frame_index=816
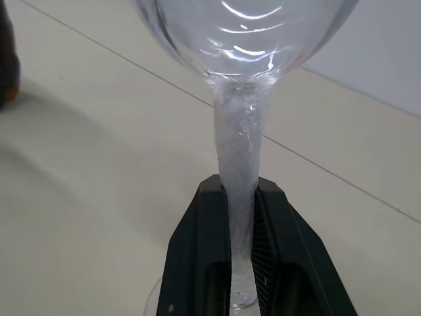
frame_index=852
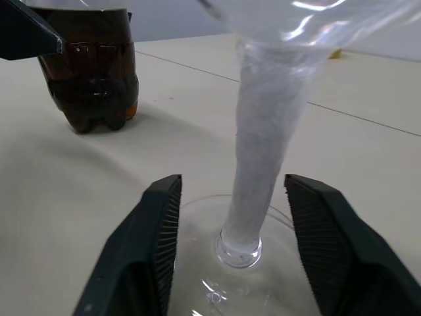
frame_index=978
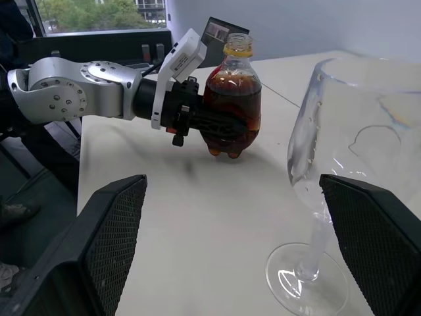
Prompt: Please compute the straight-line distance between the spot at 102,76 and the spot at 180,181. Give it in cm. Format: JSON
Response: {"result_cm": 14.8}

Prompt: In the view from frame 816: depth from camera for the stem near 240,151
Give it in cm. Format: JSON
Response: {"result_cm": 7.7}

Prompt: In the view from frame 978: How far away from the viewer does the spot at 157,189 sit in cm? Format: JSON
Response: {"result_cm": 29.9}

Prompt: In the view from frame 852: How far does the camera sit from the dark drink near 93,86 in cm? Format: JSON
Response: {"result_cm": 19.7}

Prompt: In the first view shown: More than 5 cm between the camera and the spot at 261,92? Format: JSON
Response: {"result": true}

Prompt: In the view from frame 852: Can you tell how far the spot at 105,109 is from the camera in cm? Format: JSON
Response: {"result_cm": 20.7}

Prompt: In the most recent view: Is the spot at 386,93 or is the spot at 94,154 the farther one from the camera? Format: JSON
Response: {"result": "spot at 94,154"}

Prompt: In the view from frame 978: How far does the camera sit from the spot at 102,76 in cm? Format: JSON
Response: {"result_cm": 28.5}

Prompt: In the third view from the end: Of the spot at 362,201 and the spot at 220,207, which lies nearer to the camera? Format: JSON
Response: {"result": "spot at 220,207"}

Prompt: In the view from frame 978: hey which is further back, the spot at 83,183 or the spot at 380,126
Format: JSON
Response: {"result": "spot at 83,183"}

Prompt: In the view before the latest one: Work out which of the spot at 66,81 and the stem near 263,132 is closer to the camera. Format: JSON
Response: {"result": "stem near 263,132"}

